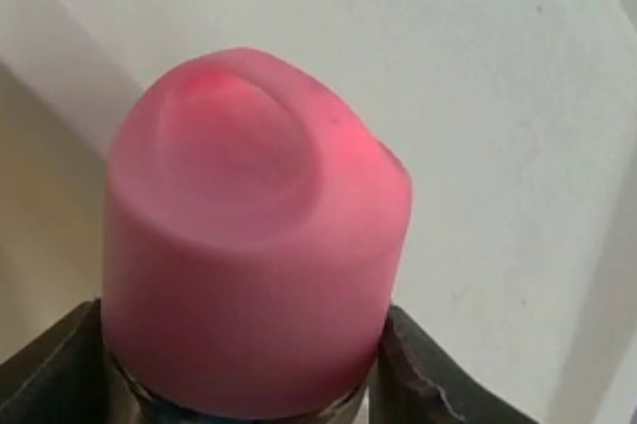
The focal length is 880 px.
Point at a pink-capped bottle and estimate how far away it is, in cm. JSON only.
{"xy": [260, 206], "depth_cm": 11.3}
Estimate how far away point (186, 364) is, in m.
0.119
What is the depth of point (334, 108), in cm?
12.3
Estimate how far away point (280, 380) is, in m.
0.120
